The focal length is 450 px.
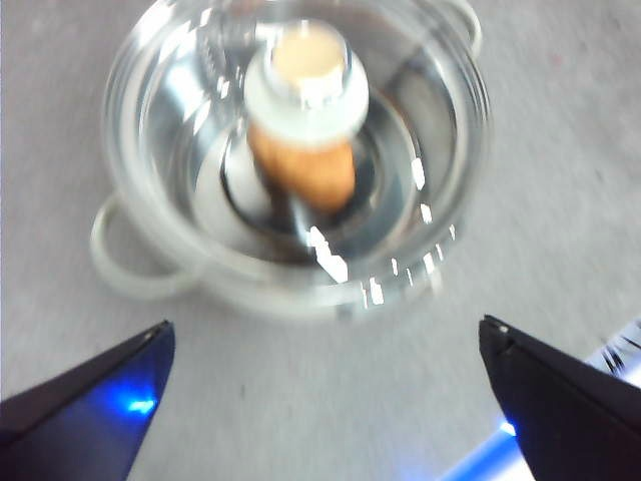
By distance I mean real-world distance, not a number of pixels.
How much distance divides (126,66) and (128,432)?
0.950 ft

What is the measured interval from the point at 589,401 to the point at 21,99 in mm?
514

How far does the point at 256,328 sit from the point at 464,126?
0.232 meters

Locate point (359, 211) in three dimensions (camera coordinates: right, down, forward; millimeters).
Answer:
(27, -26, 402)

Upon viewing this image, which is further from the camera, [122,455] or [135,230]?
[135,230]

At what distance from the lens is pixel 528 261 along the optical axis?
0.424 meters

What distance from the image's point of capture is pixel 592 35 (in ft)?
1.613

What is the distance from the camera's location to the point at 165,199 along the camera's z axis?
0.937 feet

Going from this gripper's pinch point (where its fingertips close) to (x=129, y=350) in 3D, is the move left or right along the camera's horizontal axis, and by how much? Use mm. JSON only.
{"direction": "left", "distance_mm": 39}

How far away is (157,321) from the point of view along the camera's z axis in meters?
0.388

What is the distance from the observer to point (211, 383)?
379 mm

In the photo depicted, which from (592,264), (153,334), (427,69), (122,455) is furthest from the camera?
(592,264)

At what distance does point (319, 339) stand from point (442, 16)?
0.876 ft

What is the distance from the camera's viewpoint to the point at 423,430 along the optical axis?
76 mm

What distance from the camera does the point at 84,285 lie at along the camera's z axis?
39.1cm

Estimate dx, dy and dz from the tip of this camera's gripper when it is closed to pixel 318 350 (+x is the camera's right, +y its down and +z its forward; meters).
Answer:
(-0.008, 0.067, 0.259)

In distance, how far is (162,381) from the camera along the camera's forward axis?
10.8 centimetres

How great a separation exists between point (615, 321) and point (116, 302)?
0.443 metres

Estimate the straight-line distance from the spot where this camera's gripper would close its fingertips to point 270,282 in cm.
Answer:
13.7

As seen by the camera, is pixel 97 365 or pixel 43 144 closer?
pixel 97 365

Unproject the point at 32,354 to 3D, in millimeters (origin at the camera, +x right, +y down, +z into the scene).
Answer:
(-243, 93, 375)

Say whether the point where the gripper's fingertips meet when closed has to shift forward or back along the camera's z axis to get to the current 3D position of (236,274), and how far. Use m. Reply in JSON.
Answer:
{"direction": "forward", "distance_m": 0.132}

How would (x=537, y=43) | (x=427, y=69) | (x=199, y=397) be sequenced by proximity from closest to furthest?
(x=427, y=69) < (x=199, y=397) < (x=537, y=43)

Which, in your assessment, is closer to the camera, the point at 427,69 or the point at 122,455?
the point at 122,455

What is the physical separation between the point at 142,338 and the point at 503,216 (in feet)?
1.302

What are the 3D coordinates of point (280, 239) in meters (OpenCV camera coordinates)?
(-0.040, -0.001, 0.384)

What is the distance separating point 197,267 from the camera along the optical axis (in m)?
0.266
